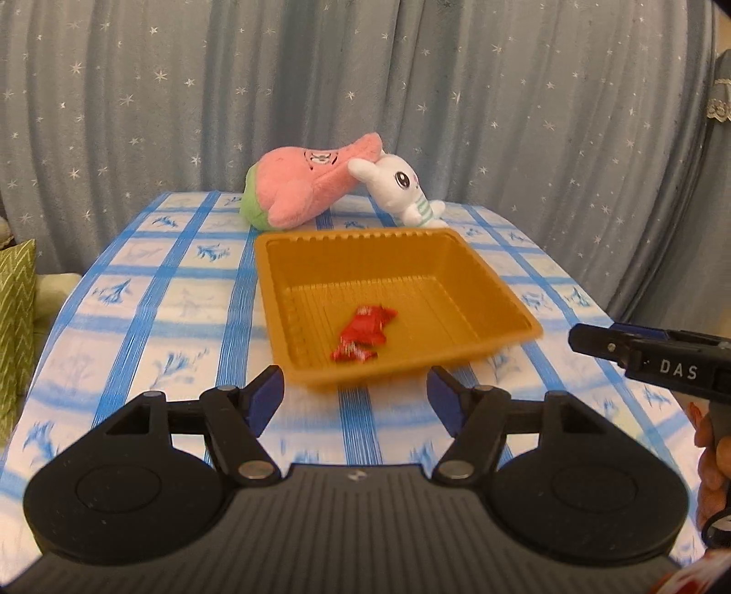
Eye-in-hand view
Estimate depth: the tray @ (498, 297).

About 14.7 inches

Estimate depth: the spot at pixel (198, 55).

About 20.6 inches

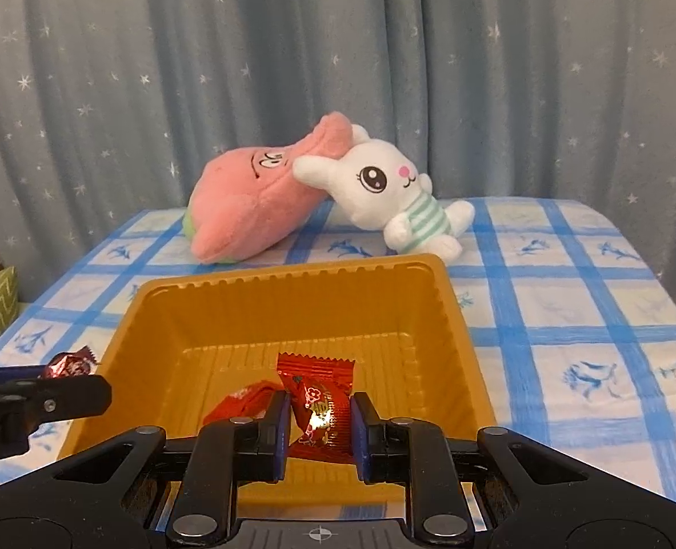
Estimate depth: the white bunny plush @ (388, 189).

About 16.6 inches

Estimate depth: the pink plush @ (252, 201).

About 18.2 inches

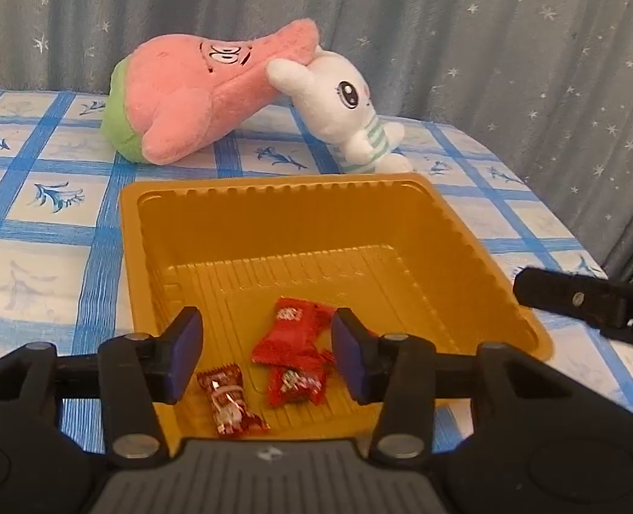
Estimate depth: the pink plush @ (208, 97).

About 16.1 inches

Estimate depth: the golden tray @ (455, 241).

About 14.6 inches

